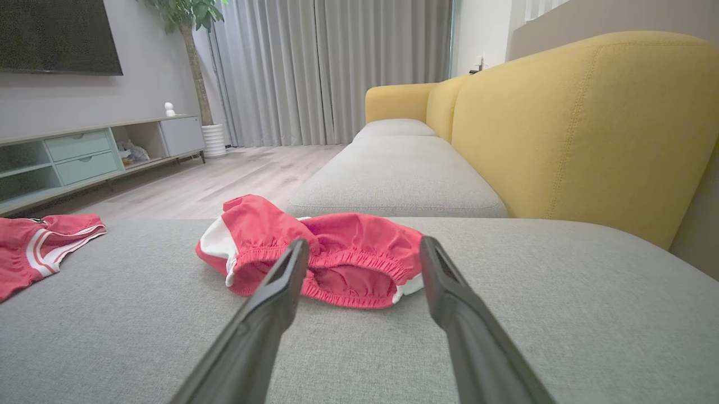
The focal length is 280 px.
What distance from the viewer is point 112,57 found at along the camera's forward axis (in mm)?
2129

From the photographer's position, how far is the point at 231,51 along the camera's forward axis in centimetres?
341.9

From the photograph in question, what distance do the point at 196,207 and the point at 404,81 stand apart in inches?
109.97

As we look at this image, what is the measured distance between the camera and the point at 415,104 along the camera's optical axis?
2.620 m

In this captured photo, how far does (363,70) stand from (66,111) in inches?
111.22

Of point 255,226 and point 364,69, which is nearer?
point 255,226

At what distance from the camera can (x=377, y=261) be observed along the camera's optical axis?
0.832ft

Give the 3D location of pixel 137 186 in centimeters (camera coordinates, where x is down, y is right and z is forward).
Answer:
(-31.5, -181.8, 221.6)

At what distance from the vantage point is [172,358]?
8.92 inches

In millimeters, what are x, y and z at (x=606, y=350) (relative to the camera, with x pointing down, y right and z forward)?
(101, 198, 214)

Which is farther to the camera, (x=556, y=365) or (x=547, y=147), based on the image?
(x=547, y=147)

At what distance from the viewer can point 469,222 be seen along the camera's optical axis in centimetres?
45.4

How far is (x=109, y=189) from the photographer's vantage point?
210.9 centimetres

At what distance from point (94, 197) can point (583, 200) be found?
280.7 cm

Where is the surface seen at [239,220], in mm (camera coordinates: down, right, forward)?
(-5, -141, 323)

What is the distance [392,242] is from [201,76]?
359.6cm

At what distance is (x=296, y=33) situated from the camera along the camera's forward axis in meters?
3.270

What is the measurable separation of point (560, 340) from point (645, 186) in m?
0.517

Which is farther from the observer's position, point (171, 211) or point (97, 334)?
point (171, 211)

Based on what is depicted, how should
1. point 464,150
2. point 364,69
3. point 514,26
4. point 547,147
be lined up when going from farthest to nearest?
point 364,69 > point 514,26 > point 464,150 > point 547,147

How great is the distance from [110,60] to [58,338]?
9.538 ft

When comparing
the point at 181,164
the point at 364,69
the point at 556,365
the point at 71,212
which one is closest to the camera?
the point at 556,365

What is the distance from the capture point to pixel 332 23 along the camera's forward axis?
318.6cm
